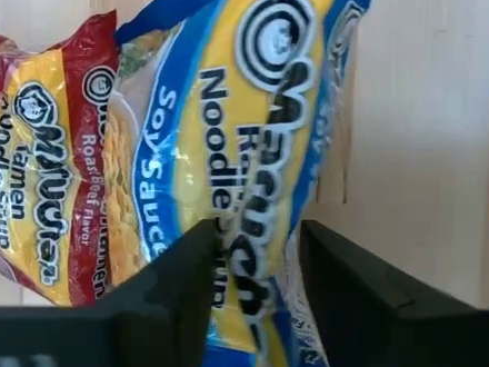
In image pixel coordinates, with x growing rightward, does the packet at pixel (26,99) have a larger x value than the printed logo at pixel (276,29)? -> no
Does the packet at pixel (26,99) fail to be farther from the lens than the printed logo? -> no
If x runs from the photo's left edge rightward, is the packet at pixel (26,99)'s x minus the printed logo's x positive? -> no
